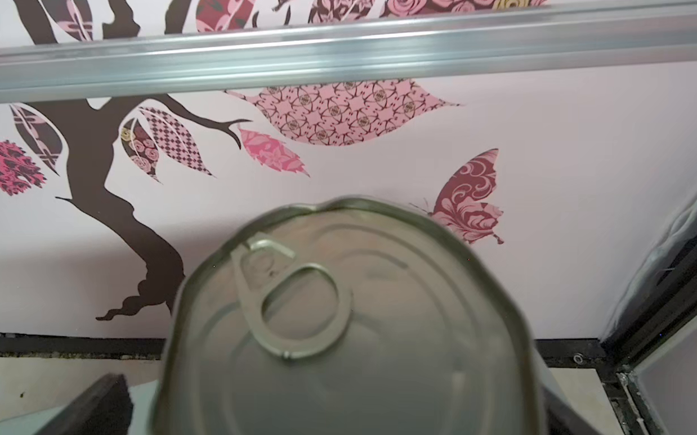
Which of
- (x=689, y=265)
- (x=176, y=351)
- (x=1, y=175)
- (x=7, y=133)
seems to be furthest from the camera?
(x=689, y=265)

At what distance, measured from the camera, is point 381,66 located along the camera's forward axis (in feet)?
0.808

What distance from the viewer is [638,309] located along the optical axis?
1.719 ft

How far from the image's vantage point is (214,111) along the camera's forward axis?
1.046ft

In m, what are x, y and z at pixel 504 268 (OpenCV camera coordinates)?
(0.188, 0.055, 0.499)

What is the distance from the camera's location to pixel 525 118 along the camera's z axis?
338mm

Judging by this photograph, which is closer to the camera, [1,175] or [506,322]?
[506,322]

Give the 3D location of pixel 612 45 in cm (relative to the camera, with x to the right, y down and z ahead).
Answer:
(16.7, -10.5, 25.1)

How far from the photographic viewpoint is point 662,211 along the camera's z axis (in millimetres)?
431

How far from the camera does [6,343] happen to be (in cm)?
55.9

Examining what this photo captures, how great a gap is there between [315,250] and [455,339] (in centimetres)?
3.5

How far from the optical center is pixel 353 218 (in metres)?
0.098

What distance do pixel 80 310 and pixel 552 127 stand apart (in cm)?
64.5

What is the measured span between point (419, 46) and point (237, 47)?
0.120m

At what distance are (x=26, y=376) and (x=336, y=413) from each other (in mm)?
664

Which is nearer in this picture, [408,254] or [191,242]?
[408,254]

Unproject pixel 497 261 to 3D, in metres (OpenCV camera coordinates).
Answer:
(0.177, 0.046, 0.489)

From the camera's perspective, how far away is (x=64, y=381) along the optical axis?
519 mm

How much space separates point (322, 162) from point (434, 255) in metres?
0.287

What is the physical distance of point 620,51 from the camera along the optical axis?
0.253 m

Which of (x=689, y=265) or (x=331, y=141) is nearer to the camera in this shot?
(x=331, y=141)

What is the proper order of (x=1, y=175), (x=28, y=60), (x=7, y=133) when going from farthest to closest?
(x=1, y=175) → (x=7, y=133) → (x=28, y=60)

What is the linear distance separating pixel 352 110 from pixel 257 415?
0.281 meters
